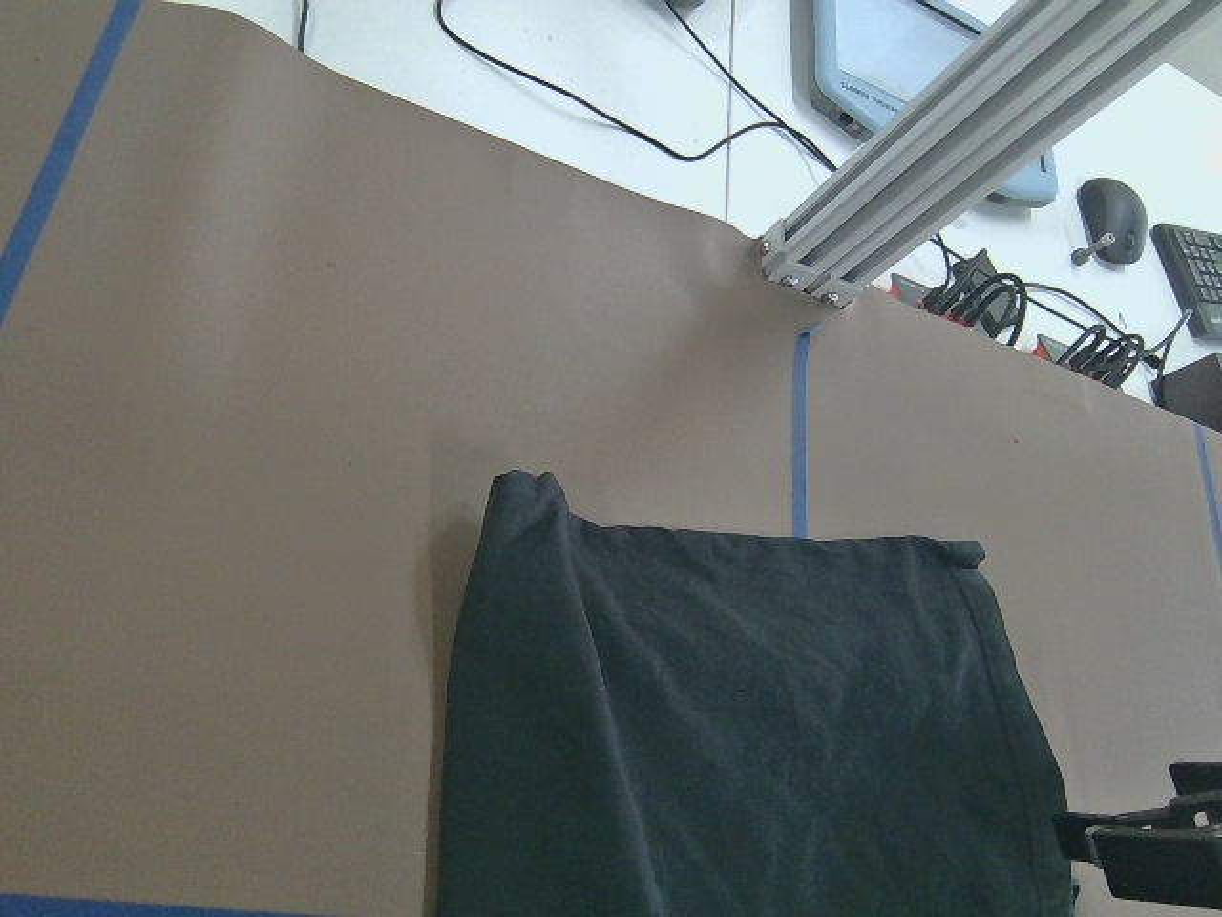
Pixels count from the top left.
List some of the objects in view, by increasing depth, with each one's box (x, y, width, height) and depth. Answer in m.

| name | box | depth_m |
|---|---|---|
| dark green cloth | [439, 472, 632, 445] | 0.414 |
| black cable | [985, 273, 44, 75] | 0.728 |
| black computer mouse | [1077, 178, 71, 86] | 0.948 |

